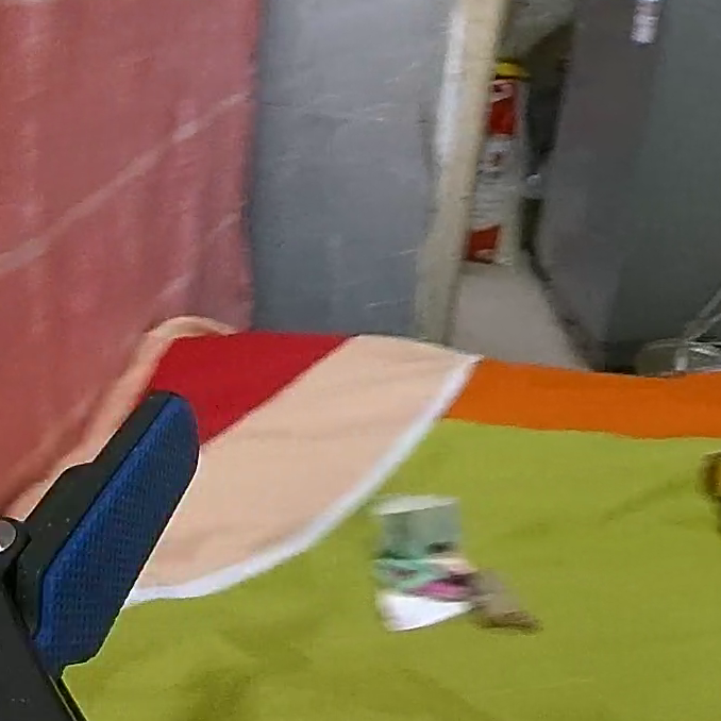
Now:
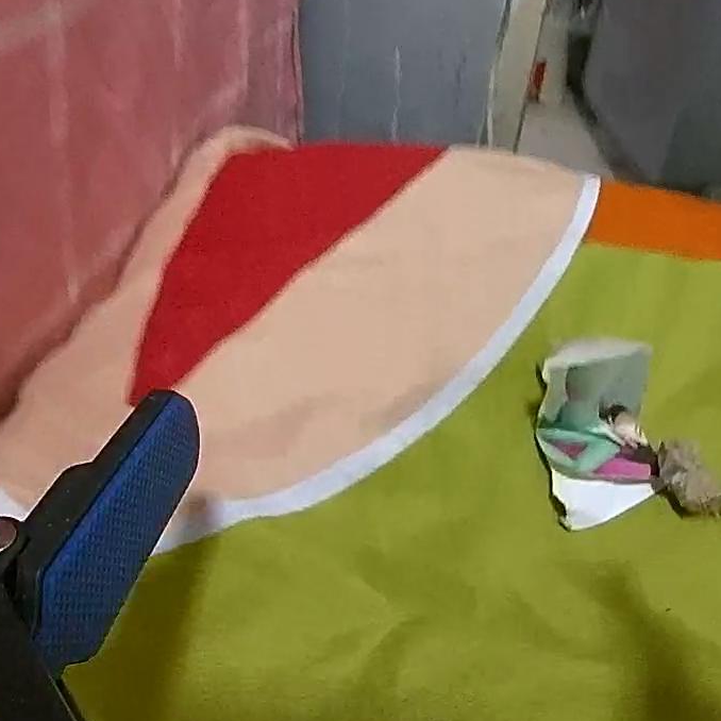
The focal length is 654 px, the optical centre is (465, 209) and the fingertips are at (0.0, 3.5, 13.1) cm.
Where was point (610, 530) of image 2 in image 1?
[425, 632]
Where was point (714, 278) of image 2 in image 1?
[550, 444]
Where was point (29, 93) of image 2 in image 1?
[17, 302]
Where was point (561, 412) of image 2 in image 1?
[390, 547]
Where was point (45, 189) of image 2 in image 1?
[29, 369]
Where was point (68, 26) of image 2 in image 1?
[44, 252]
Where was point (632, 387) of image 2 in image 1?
[449, 530]
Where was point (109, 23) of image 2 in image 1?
[75, 245]
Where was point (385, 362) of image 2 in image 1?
[266, 505]
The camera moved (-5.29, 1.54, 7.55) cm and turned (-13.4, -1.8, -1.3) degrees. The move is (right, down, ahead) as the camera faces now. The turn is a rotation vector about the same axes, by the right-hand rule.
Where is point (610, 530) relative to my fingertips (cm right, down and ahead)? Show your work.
Same point in image 1: (425, 632)
Lens distortion: too large to triangulate
Depth ~ 16.3 cm
Right of the camera ~ 4.0 cm
Down from the camera ~ 8.9 cm
From the fingertips = (right, down, depth) - fingertips = (4.0, 8.9, 16.3) - (0.0, 3.5, 13.1) = (4.0, 5.4, 3.2) cm
If I closed now, would that point be between the fingertips? no
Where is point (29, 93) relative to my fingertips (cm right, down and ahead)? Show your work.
Same point in image 1: (17, 302)
Lens distortion: too large to triangulate
Depth ~ 15.9 cm
Right of the camera ~ -12.9 cm
Down from the camera ~ -3.4 cm
From the fingertips = (right, down, depth) - fingertips = (-12.9, -3.4, 15.9) - (0.0, 3.5, 13.1) = (-12.9, -6.9, 2.8) cm
If I closed now, would that point be between the fingertips? no
